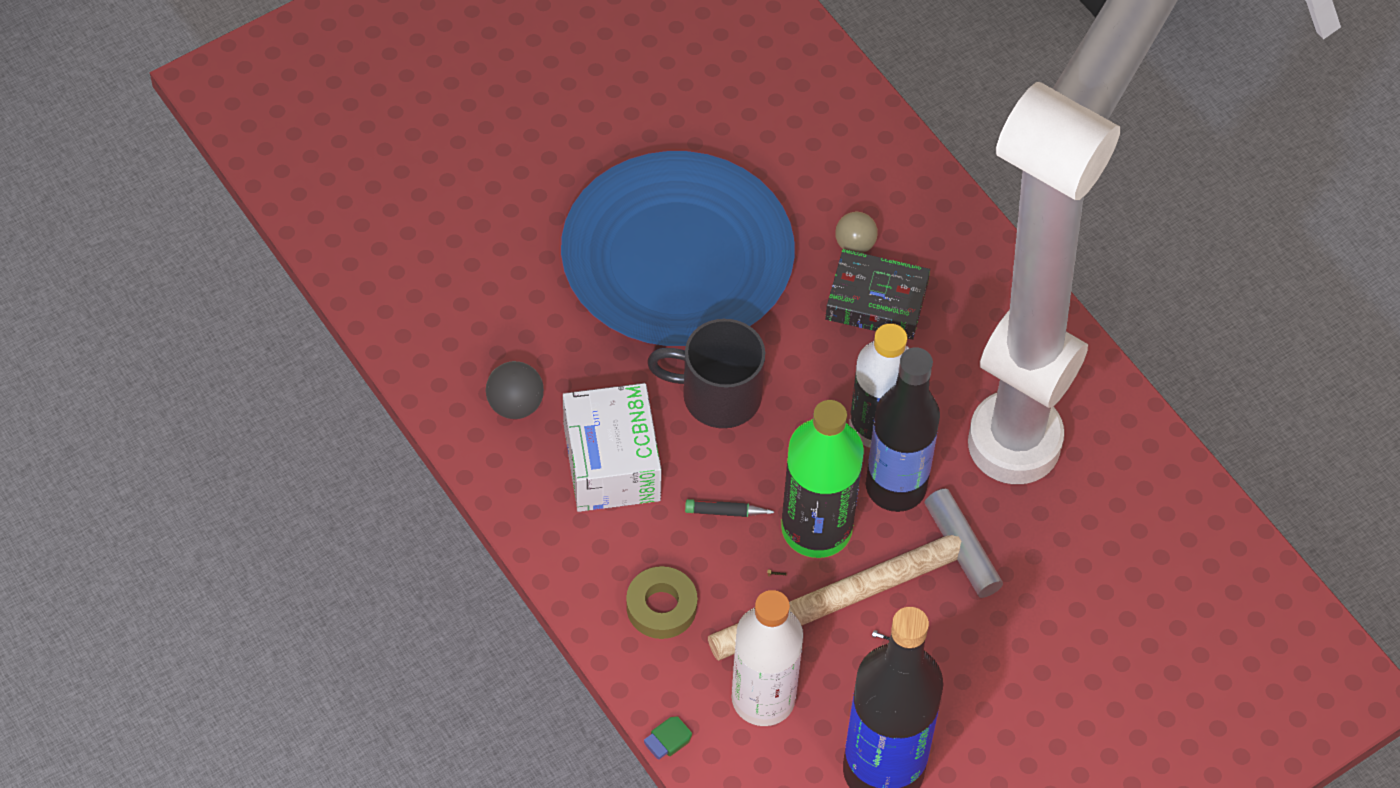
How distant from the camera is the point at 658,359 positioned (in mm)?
2969

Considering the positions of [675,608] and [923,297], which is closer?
[675,608]

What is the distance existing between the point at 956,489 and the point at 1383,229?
1.184 meters

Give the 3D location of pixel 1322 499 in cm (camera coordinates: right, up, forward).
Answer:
(75.8, -12.8, 372.0)

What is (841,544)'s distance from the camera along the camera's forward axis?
292.1cm

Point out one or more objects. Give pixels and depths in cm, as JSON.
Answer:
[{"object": "box", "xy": [877, 292], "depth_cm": 304.9}]

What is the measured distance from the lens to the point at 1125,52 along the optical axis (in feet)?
8.334

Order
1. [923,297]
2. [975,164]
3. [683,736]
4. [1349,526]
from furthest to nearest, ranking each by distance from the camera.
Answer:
[975,164], [1349,526], [923,297], [683,736]

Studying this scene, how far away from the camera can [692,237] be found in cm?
310.7

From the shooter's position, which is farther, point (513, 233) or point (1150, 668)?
point (513, 233)

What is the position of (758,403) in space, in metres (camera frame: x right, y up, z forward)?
(0.057, -0.009, 2.998)

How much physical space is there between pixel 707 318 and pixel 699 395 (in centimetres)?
12.1

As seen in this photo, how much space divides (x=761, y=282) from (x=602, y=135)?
0.249 metres

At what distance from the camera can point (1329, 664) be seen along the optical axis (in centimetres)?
288.2

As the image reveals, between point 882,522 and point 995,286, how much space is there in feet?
0.980

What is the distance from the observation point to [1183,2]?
13.468 feet

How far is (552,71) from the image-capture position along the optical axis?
3.214m

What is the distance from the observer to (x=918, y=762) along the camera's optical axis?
8.971 ft
